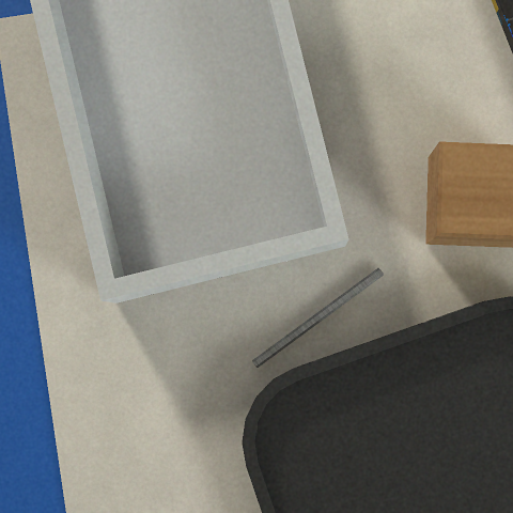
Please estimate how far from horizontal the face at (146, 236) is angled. 0 deg
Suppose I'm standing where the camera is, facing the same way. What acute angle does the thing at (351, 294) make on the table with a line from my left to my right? 36 deg
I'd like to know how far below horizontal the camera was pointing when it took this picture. 85 deg
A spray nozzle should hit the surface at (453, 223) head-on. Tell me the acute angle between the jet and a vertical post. 0 deg
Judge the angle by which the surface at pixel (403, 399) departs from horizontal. 0 deg
